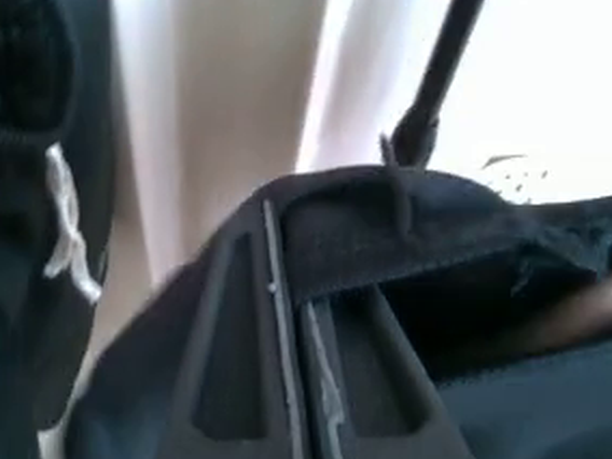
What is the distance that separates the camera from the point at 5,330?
299 mm

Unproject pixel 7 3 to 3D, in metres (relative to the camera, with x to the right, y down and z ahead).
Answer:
(-0.134, -0.102, 0.304)

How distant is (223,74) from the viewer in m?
0.652

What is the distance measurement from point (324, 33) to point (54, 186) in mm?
365

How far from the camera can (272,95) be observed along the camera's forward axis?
27.00 inches

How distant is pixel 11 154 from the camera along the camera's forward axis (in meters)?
0.251

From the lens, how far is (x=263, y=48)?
629 millimetres

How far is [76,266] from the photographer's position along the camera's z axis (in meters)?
0.409

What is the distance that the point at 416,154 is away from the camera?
0.509m

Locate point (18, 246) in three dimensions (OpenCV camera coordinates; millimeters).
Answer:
(-136, 8, 318)

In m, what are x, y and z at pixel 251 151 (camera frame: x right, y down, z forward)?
(-0.062, -0.084, 0.764)

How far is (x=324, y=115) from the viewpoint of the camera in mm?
737

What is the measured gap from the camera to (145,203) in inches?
26.65
